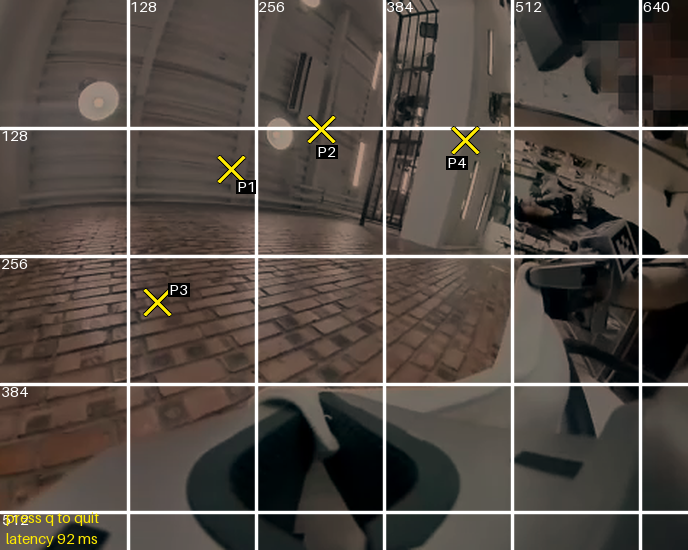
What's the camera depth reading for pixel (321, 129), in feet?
~15.0 feet
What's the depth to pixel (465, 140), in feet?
~9.3 feet
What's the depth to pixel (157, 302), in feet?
~1.5 feet
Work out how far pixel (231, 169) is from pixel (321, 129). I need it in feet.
~7.7 feet
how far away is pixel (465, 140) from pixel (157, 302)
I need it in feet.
~12.8 feet
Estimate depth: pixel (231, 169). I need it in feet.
~11.7 feet
